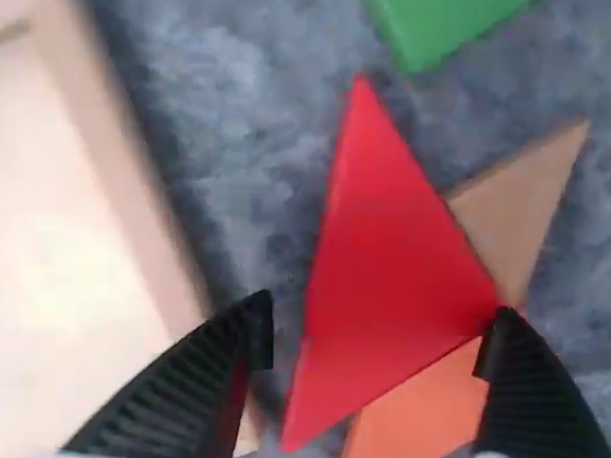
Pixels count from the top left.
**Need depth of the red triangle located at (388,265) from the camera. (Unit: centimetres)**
12.1 cm.

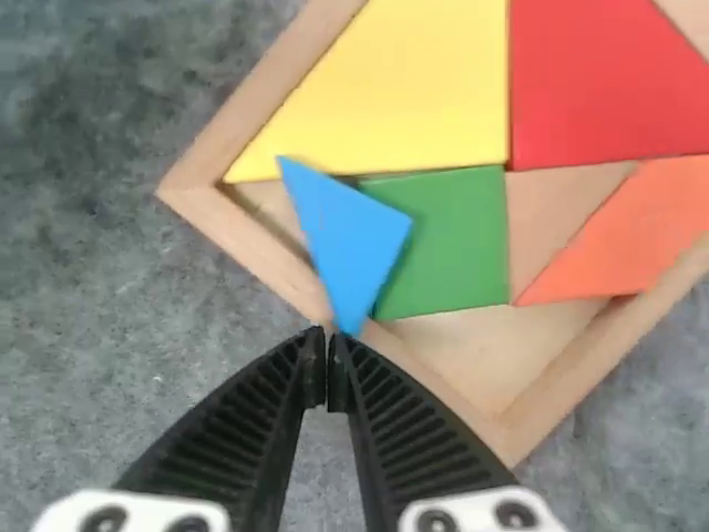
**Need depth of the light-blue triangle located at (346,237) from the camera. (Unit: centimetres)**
13.0 cm.

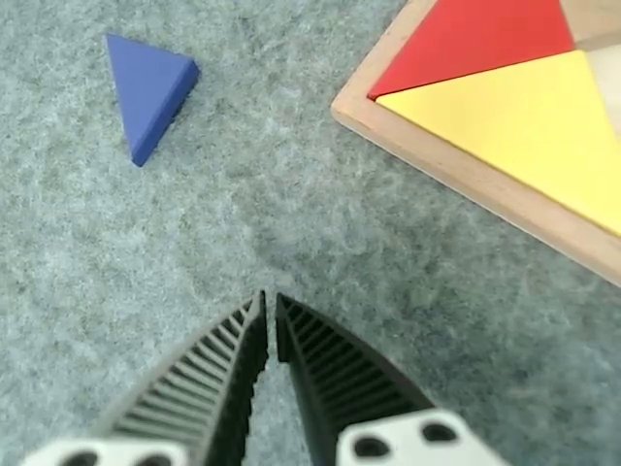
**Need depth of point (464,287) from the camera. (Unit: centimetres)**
14.7 cm.

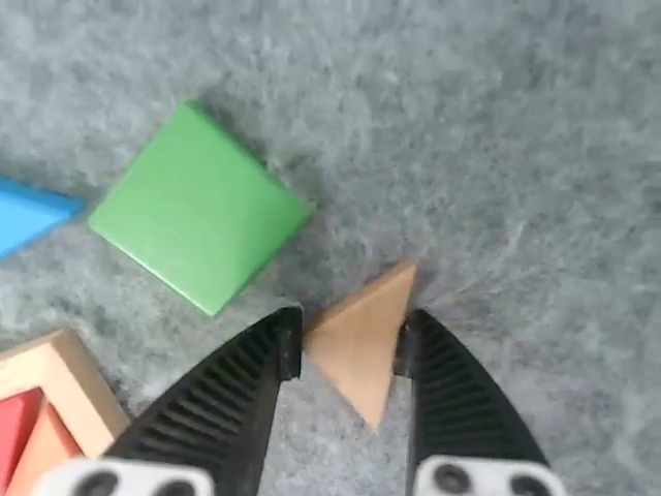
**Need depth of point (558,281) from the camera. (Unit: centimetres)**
12.9 cm.

